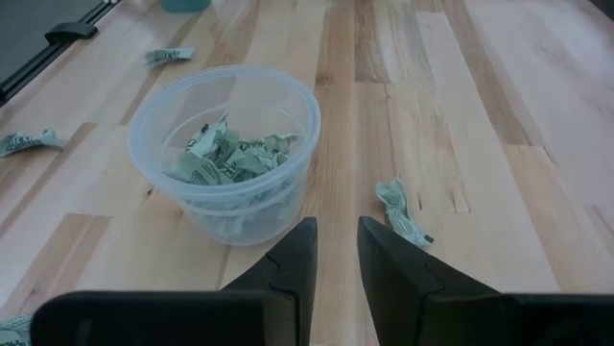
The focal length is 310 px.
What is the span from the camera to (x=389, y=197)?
0.769 feet

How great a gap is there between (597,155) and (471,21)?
0.836 ft

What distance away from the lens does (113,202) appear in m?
0.244

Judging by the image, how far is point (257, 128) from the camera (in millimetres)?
226

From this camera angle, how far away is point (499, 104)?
31.8 cm

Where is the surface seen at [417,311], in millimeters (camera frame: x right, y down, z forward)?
(22, 27, 61)

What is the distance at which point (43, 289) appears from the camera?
20.1 cm

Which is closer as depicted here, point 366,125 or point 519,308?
point 519,308

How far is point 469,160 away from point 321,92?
159 mm

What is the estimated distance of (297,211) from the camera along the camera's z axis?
0.237 m

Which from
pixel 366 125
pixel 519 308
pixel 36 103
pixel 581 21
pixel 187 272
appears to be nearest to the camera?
pixel 519 308

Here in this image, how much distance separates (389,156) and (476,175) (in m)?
0.072

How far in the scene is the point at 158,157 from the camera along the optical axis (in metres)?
0.178

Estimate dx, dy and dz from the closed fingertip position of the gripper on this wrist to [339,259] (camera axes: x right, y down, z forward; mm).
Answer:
(11, 39, 105)

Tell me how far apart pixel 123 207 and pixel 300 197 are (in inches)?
5.44

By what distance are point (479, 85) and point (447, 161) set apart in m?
0.130

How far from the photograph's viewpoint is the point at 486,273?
8.13 inches

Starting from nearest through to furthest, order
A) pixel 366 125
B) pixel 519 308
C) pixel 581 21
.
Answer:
pixel 519 308, pixel 366 125, pixel 581 21

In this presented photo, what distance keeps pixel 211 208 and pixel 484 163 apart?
230mm

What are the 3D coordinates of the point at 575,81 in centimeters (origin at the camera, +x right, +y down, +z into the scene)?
(29.6, -10.5, 34.3)

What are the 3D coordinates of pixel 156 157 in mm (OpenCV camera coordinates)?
(-85, -10, 175)

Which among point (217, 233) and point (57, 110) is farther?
point (57, 110)

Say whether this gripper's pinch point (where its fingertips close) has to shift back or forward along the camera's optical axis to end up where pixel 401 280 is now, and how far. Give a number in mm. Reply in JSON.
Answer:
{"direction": "back", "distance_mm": 41}

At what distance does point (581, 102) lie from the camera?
0.320m

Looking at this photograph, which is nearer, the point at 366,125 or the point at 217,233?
the point at 217,233

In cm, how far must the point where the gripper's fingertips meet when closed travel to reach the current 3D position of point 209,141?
11.6

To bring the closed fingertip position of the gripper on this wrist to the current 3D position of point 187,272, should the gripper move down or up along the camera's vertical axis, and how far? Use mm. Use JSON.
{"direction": "down", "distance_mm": 46}
